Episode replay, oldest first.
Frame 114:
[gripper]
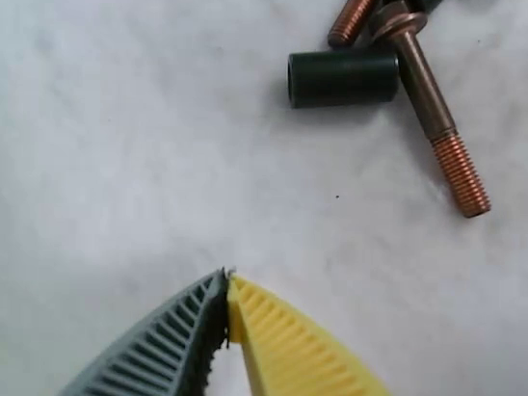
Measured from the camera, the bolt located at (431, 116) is 142mm away.
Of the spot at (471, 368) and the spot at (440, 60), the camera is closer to the spot at (471, 368).
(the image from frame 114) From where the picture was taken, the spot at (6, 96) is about 155mm away.
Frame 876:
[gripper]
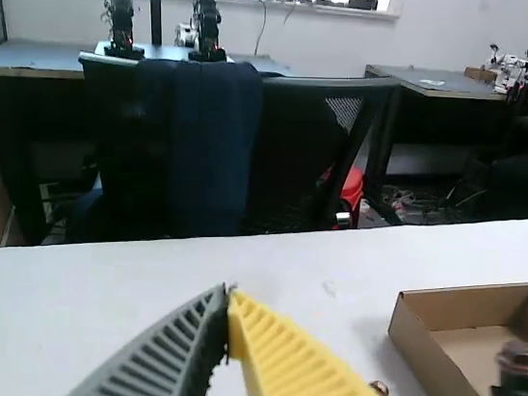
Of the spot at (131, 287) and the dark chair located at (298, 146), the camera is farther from the dark chair located at (298, 146).
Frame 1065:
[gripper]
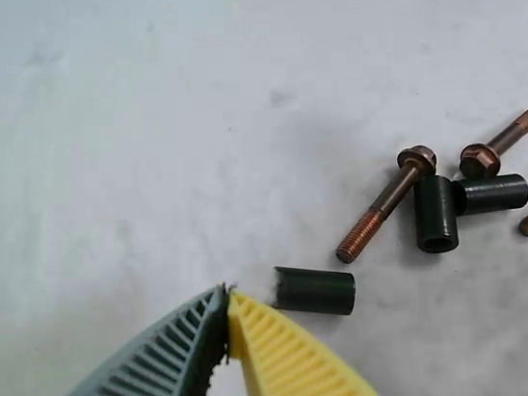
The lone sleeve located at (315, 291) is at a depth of 177mm.
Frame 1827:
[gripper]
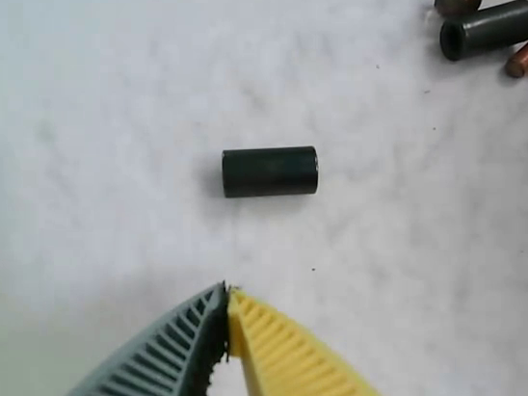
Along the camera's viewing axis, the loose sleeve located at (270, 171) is 152mm out.
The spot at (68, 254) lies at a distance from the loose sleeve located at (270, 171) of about 79mm.
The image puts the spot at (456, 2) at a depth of 182mm.
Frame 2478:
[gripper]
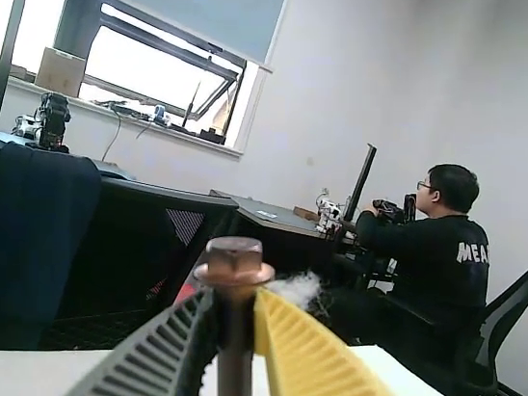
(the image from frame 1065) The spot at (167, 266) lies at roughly 194mm from the camera.
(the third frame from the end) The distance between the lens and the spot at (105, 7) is 287mm.
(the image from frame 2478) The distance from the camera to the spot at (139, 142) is 1836mm.
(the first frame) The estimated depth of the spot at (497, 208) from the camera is 147mm.
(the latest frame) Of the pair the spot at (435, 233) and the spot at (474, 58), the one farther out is the spot at (474, 58).
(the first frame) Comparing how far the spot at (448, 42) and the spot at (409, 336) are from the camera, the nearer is the spot at (409, 336).
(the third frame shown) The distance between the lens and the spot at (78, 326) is 178mm.
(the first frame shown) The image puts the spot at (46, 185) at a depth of 148mm.
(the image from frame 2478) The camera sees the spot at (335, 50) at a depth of 2189mm.
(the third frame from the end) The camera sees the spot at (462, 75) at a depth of 270mm.
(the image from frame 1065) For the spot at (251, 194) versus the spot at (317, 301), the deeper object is the spot at (251, 194).
